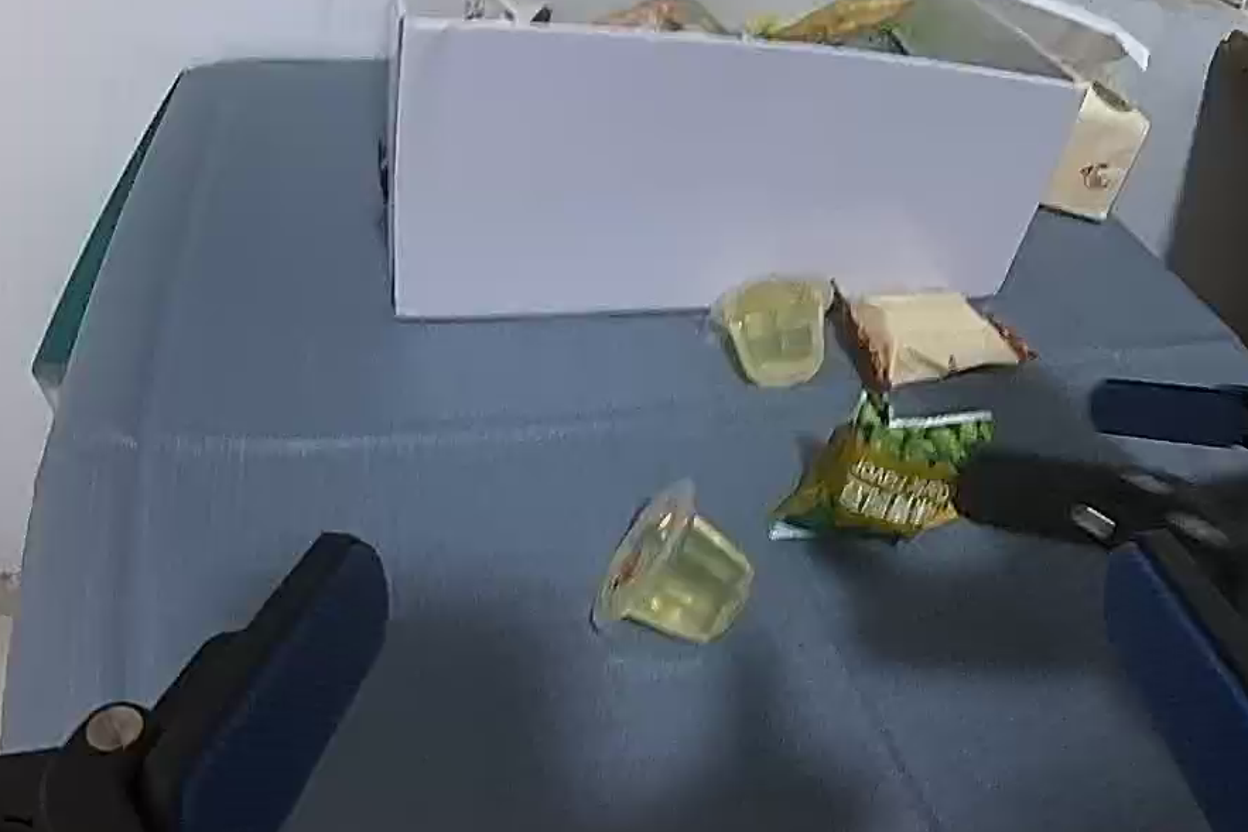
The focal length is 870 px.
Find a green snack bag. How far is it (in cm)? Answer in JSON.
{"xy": [889, 476], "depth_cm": 26.6}
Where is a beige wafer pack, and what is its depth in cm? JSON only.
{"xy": [932, 335], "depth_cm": 36.1}
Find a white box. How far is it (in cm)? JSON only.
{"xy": [713, 158], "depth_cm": 31.6}
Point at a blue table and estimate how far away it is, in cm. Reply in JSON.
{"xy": [486, 723], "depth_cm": 20.1}
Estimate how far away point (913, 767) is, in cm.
21.8
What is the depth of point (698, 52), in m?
0.285
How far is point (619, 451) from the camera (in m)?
0.292
